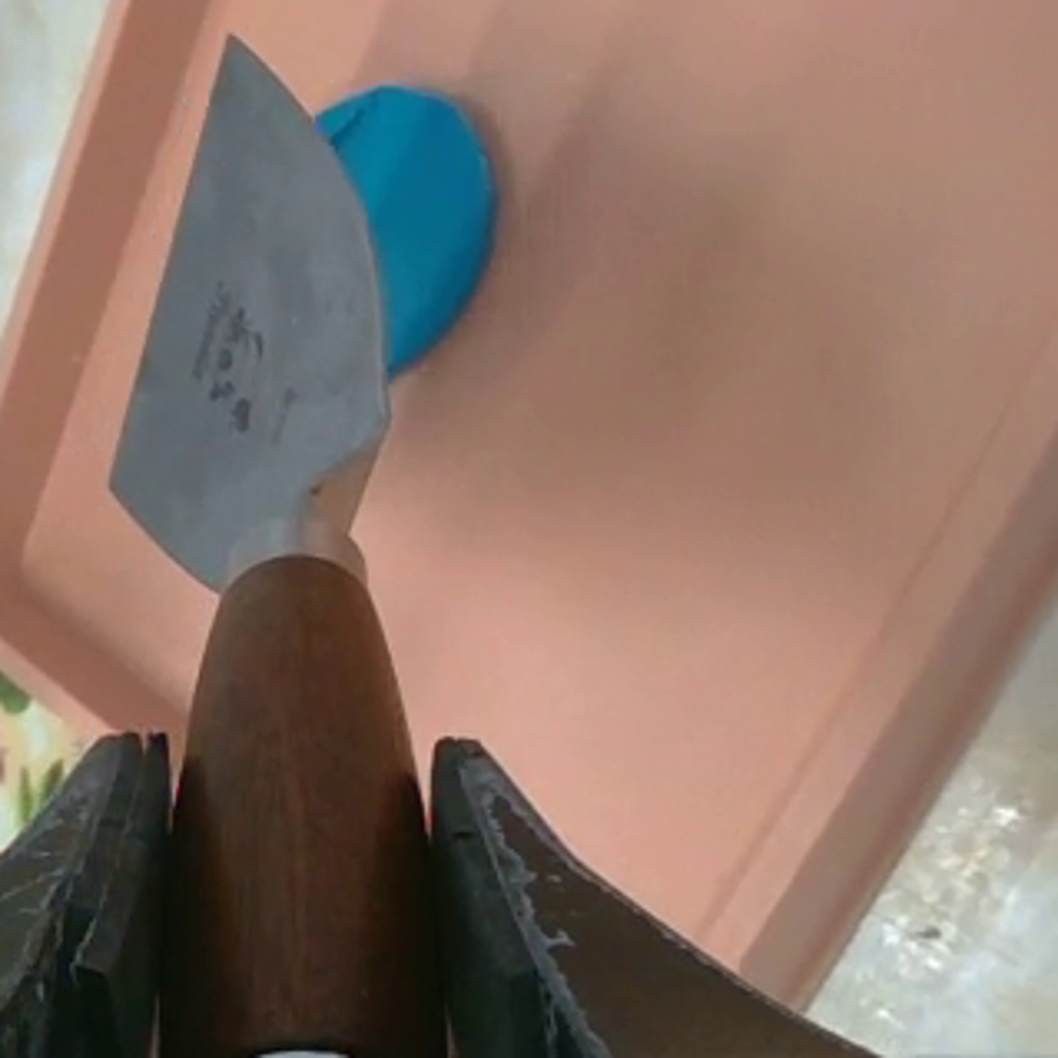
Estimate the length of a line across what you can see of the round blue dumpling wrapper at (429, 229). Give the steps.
Real span ≈ 5.0 cm
Opposite edges: (389, 88), (456, 321)
Apparent span = √((456 − 389)² + (321 − 88)²) = 242 px
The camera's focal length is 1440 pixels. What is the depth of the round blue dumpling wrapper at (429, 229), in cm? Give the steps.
Depth = focal length × real span ÷ apparent span = 1440 × 5.0 ÷ 242 = 29.8 cm
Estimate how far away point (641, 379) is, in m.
0.272
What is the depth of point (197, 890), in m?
0.127
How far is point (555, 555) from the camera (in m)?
0.283
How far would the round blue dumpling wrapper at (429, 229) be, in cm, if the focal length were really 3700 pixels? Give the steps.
Depth = focal length × real span ÷ apparent span = 3700 × 5.0 ÷ 242 = 76.4 cm
